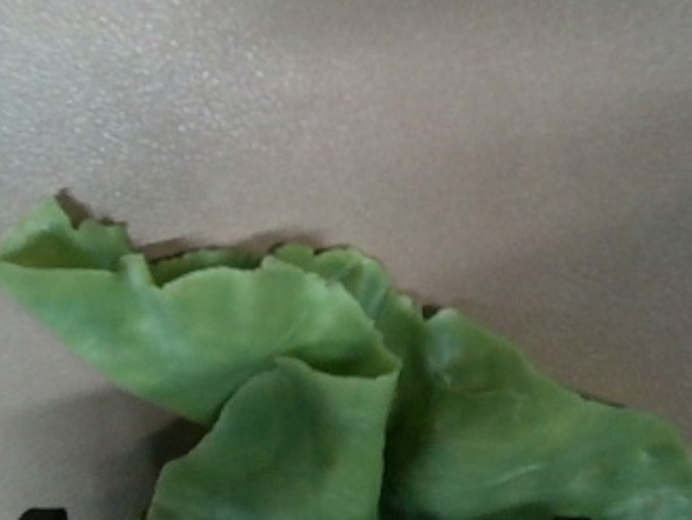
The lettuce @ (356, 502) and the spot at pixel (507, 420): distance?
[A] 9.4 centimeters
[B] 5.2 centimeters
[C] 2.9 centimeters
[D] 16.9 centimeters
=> C
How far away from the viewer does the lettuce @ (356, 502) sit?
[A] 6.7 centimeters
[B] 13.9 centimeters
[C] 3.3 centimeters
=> B
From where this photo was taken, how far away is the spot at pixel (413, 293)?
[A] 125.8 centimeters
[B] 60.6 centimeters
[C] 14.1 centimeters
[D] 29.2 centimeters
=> C
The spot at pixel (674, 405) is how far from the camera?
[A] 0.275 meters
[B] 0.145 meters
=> B
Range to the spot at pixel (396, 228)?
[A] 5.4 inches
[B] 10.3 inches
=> A
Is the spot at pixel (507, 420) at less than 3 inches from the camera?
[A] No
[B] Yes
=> A
